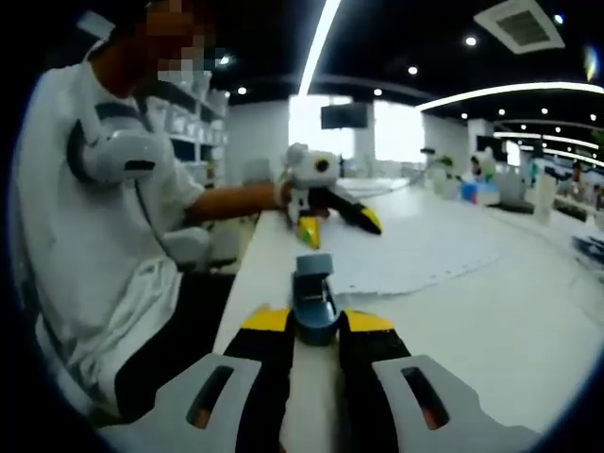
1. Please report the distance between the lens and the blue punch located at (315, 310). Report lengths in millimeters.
108
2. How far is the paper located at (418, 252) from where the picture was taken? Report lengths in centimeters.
21.8
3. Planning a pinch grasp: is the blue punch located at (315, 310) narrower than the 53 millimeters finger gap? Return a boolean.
true
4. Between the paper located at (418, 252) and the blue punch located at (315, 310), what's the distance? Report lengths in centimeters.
16.8
